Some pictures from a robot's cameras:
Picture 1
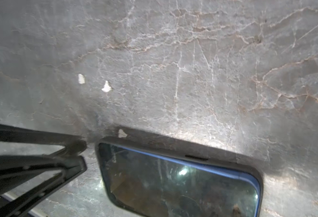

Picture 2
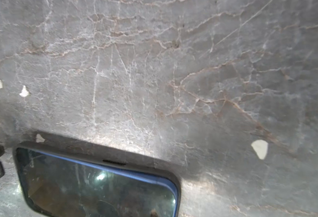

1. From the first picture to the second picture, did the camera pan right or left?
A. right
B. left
A.
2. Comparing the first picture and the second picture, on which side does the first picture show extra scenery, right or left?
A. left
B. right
A.
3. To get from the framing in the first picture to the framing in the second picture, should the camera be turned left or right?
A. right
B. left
A.
